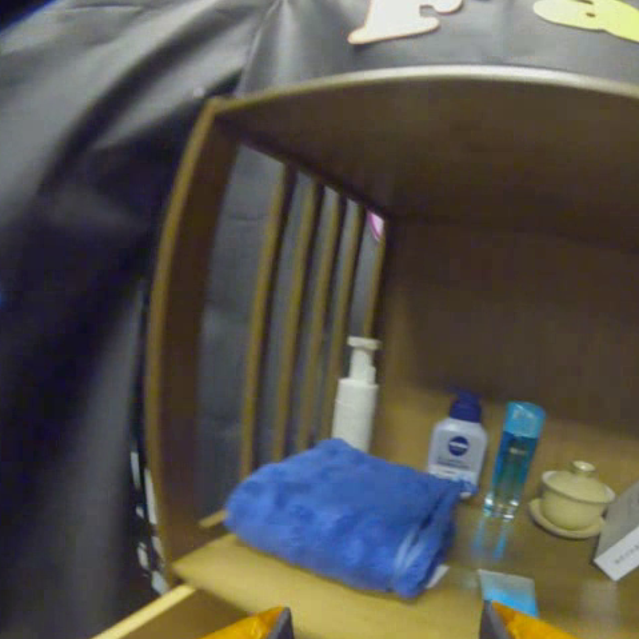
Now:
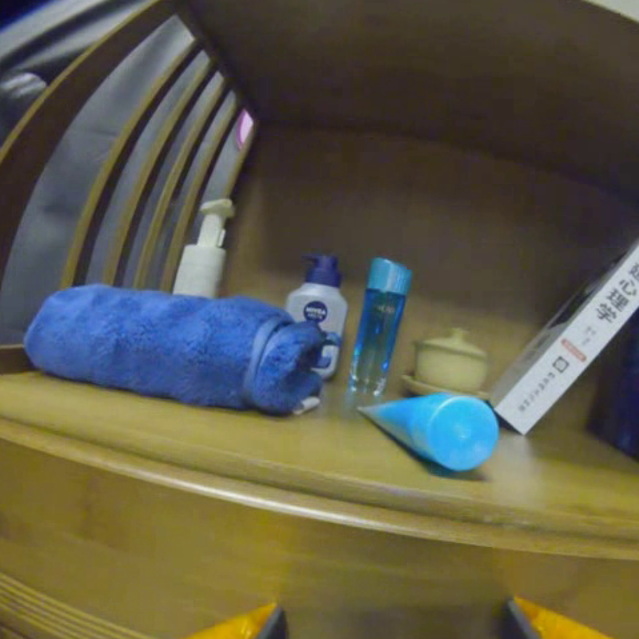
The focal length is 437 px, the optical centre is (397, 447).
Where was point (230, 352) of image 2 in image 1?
[379, 567]
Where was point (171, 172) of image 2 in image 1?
[310, 319]
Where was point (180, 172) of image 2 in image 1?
[324, 306]
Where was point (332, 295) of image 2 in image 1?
[473, 430]
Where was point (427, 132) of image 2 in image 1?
[562, 231]
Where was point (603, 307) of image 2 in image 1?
out of view
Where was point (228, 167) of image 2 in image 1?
[367, 285]
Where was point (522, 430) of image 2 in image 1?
[614, 578]
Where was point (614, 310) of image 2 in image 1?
out of view
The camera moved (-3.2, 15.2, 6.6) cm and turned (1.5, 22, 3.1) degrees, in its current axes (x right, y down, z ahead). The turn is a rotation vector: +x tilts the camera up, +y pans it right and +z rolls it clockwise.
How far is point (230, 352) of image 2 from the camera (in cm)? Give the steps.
In image 1: (379, 567)
Lens distortion: too large to triangulate
Depth: about 18.9 cm
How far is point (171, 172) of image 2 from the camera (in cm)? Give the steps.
In image 1: (310, 319)
Lens distortion: too large to triangulate
Depth: about 26.3 cm
